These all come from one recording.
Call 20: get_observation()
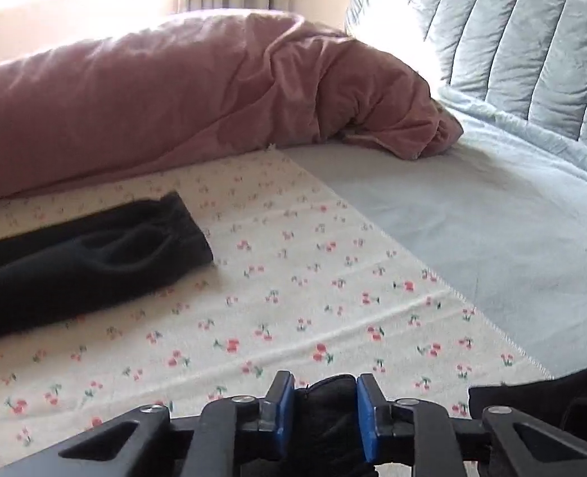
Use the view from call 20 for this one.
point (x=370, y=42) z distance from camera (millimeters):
1327
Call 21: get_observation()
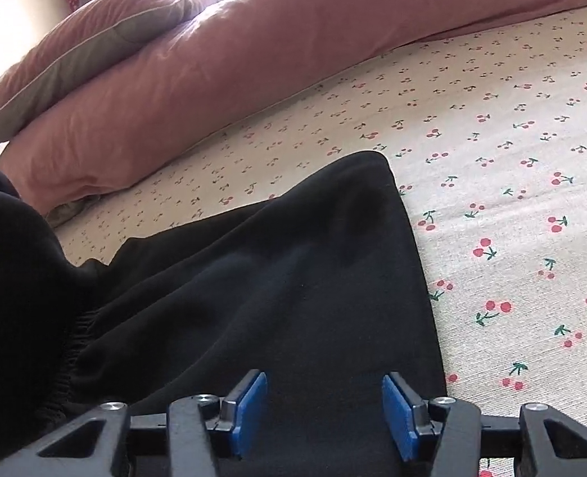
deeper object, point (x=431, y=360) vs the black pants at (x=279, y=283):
black pants at (x=279, y=283)
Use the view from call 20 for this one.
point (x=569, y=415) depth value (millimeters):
191
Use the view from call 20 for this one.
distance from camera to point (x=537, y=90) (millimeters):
742
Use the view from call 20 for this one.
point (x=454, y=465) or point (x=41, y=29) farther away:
point (x=41, y=29)
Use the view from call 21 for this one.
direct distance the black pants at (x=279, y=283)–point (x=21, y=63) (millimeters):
718
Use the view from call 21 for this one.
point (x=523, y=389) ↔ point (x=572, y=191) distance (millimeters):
134
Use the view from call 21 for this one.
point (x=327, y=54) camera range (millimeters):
512
